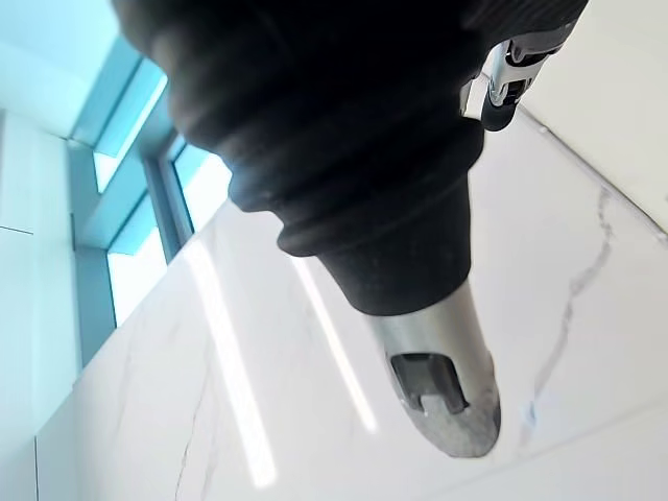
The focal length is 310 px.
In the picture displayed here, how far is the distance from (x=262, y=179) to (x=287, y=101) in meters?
0.012

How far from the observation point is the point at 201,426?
60.0 cm

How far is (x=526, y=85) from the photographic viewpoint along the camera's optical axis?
0.405ft

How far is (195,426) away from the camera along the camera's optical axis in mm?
608

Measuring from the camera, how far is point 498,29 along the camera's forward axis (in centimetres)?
5.4

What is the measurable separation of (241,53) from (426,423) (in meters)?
0.081

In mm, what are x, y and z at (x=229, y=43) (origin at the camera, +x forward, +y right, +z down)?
(43, -13, -30)

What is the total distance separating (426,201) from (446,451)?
2.59 inches

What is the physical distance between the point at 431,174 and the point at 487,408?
2.17 inches

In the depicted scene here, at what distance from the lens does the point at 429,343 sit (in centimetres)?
6.2

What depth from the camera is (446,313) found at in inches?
2.32

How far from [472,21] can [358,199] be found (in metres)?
0.032

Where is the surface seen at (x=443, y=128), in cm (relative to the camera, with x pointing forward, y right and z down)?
(4.8, 1.8, -2.1)

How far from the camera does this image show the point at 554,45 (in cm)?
9.8

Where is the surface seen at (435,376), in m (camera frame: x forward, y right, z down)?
(0.065, 0.023, 0.023)

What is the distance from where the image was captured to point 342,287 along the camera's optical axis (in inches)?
2.53

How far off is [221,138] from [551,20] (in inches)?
3.09

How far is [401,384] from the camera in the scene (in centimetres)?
7.0
